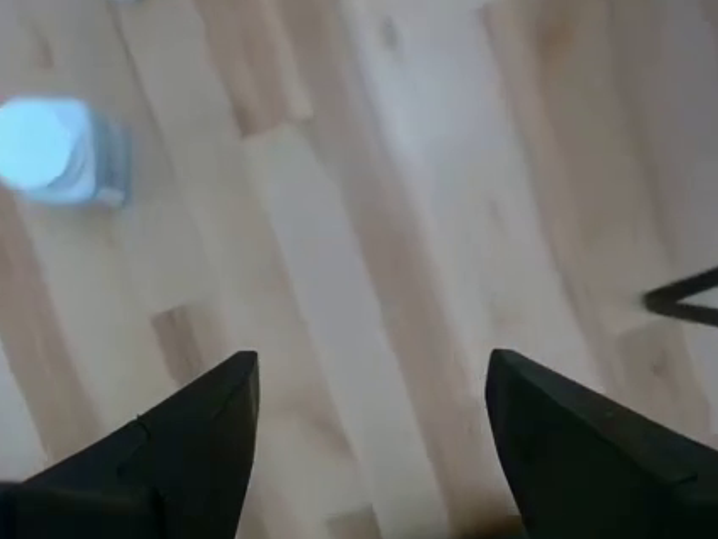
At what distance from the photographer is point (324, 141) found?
32.4 centimetres

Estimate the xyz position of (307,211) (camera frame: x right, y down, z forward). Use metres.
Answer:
(-0.031, -0.034, 0.325)

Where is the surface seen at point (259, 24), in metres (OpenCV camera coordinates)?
(-0.057, -0.141, 0.316)

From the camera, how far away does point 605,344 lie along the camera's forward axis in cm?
34.8

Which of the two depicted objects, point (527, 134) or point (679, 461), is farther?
point (527, 134)

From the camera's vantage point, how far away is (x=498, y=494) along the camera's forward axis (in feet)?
1.14

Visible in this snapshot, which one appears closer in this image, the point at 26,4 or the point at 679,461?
the point at 679,461

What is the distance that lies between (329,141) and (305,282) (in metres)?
0.08

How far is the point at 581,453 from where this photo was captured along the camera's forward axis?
0.247 ft

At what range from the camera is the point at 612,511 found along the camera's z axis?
6.9cm

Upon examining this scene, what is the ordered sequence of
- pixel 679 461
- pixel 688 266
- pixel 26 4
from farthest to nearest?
pixel 688 266 > pixel 26 4 > pixel 679 461

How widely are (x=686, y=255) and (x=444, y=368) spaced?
165 mm

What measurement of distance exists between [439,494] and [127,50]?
12.81 inches

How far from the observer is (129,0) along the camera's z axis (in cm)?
30.8

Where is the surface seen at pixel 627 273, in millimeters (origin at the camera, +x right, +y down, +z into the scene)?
(164, 3, 346)

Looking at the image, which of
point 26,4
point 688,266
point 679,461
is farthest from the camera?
point 688,266

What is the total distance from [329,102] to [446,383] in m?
0.18

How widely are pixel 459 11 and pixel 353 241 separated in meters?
0.15

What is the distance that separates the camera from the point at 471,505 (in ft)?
1.14

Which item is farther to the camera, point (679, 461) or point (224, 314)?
point (224, 314)

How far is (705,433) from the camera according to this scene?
358 mm

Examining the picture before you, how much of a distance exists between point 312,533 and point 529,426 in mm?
291

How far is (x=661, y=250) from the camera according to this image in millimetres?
347
